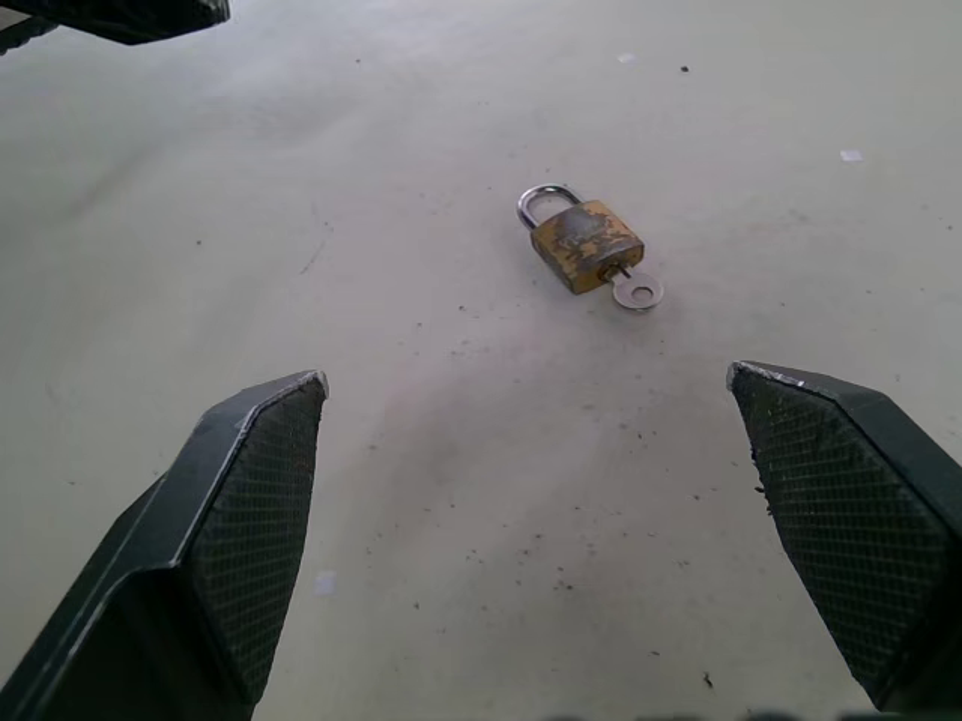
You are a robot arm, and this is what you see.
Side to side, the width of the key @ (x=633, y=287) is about 0.6 inches.
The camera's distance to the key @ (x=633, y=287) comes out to 6.3 inches.
